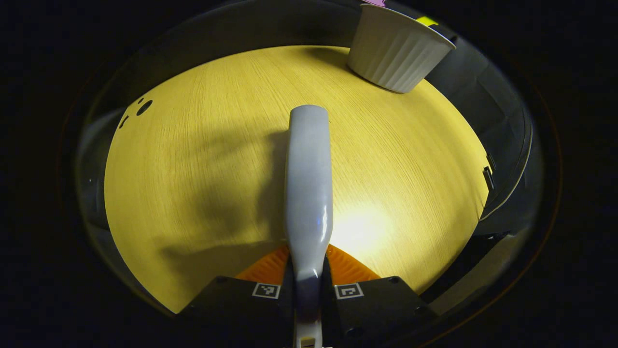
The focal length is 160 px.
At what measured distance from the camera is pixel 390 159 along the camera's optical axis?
164mm

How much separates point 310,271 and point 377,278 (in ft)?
0.138

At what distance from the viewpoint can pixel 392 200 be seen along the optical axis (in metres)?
0.149

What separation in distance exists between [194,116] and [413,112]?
0.343 meters

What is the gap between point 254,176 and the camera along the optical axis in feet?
0.449

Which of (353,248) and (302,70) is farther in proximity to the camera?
(302,70)

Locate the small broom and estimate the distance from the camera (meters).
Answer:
(309, 184), 0.092 meters

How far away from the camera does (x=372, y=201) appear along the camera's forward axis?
14.6 centimetres

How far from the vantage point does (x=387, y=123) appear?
18.3 centimetres

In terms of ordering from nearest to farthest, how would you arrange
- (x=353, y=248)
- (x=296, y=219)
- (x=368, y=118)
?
(x=296, y=219), (x=353, y=248), (x=368, y=118)

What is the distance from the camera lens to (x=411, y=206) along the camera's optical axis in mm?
150

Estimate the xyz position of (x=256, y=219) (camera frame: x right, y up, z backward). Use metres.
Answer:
(-0.045, -0.042, -0.126)

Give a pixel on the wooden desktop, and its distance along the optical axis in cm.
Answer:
(192, 168), 13.0 cm

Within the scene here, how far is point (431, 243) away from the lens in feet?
0.456

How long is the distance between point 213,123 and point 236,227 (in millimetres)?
135

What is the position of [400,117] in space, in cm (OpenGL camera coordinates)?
(14.5, 10.5, -19.3)

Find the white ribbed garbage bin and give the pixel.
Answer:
(396, 51)

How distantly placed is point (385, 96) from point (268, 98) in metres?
0.190

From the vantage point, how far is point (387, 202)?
14.7 centimetres

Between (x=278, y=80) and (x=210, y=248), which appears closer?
(x=210, y=248)
